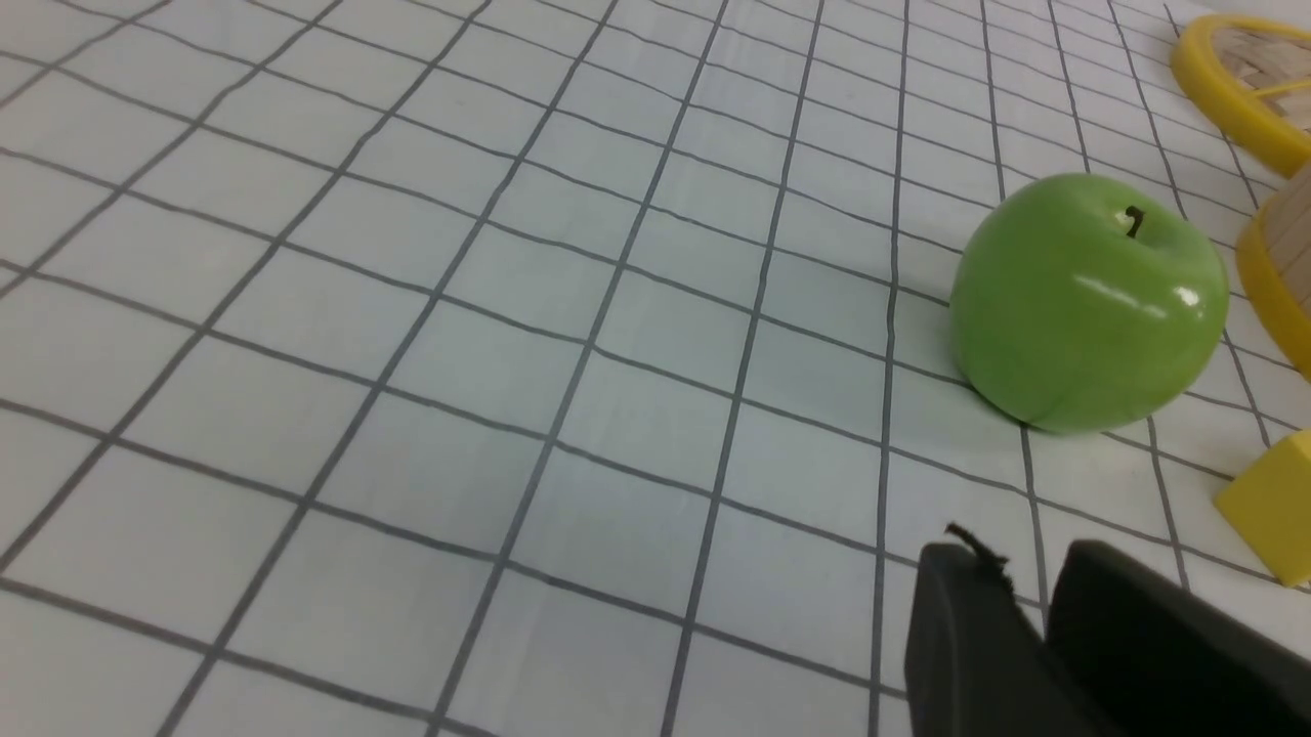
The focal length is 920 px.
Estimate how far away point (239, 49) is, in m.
0.325
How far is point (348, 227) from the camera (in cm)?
28.1
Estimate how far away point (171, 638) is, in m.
0.190
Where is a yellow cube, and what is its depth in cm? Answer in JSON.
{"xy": [1263, 503], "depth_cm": 28.6}
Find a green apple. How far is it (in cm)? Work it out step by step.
Position in the image: (1090, 293)
Edge pixels: (1021, 420), (1147, 197)
Span in the image = sqrt((1147 - 1021)^2 + (420 - 197)^2) = 256 px
True span ≈ 7.6 cm
Distance from the camera = focal length * true span / span in the image = 920 * 7.6 / 256 = 27.3 cm
